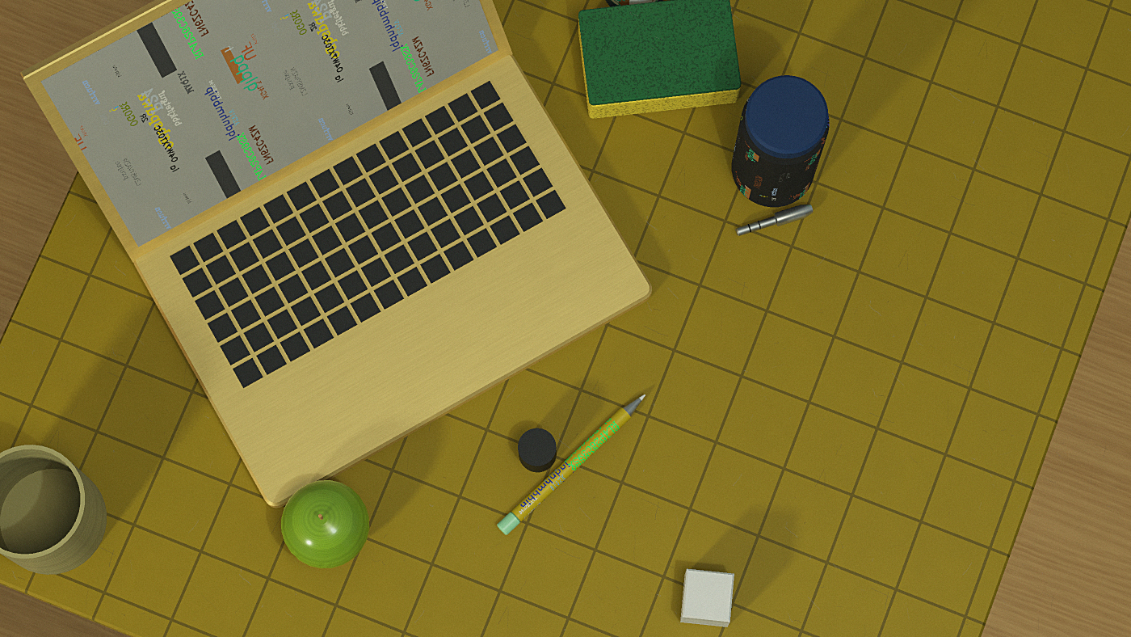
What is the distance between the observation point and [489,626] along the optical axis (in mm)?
1756

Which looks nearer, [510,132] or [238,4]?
[238,4]

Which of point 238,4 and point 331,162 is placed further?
point 331,162

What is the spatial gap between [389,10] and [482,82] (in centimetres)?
10.5

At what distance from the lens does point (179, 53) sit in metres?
1.70

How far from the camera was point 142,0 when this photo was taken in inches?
100.40

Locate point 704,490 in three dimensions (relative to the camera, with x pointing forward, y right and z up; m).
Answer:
(1.778, 0.097, -0.121)

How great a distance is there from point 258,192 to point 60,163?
75.2 cm

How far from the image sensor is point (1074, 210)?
1824 millimetres

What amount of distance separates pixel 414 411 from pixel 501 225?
14.8 cm

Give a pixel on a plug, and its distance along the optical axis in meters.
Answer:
(777,219), 1.812 meters

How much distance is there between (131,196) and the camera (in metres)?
1.76

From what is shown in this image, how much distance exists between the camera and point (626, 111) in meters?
1.83

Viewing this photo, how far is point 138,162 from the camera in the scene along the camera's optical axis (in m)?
1.75

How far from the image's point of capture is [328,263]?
1.80 m

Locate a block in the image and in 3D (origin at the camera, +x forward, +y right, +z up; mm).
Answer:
(707, 597), at (1726, 97, -191)

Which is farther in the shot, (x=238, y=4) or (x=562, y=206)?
(x=562, y=206)

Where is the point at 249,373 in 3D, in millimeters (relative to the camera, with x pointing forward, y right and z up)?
(1785, -223, -39)

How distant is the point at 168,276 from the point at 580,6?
36.0 cm
